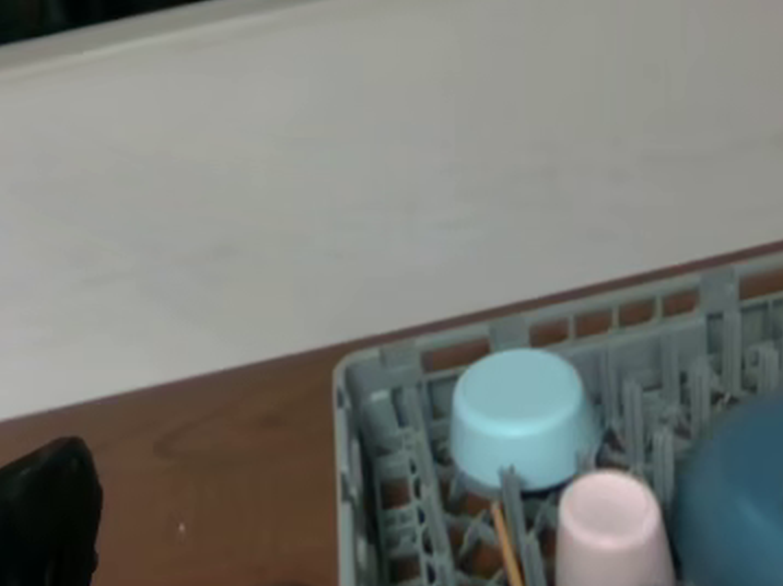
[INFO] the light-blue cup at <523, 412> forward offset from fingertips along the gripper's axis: 335 mm
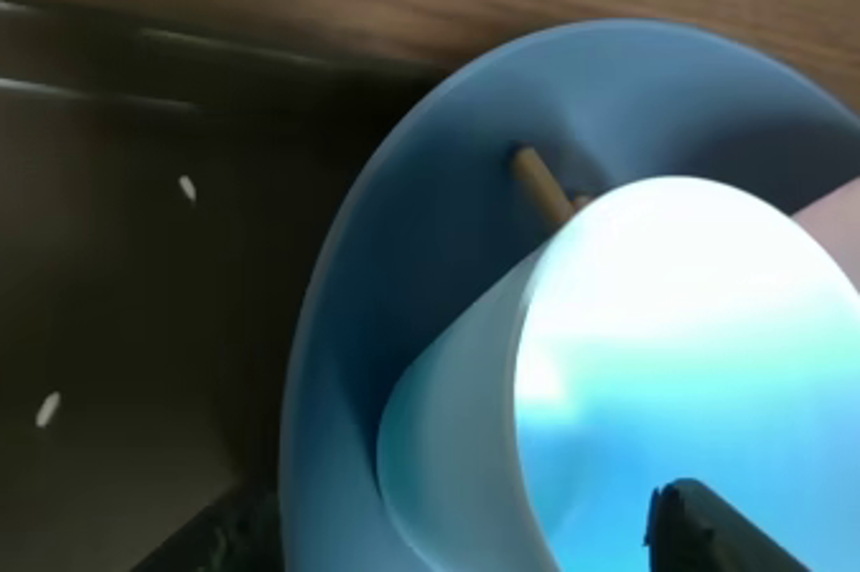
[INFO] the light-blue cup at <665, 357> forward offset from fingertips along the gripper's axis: 72 mm
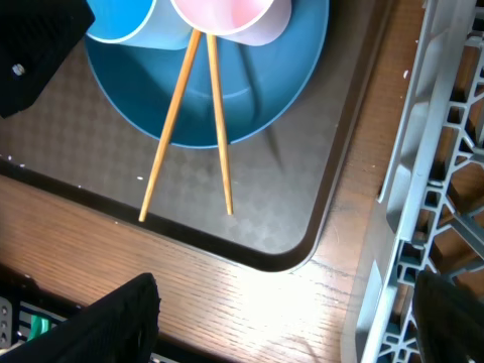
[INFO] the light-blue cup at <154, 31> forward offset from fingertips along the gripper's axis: 180 mm
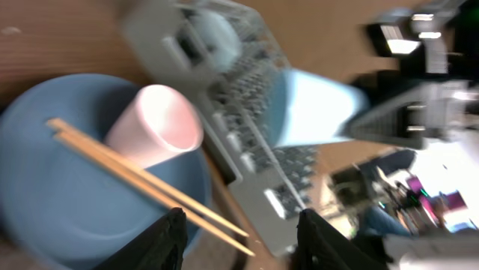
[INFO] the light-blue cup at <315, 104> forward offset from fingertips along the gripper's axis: 124 mm
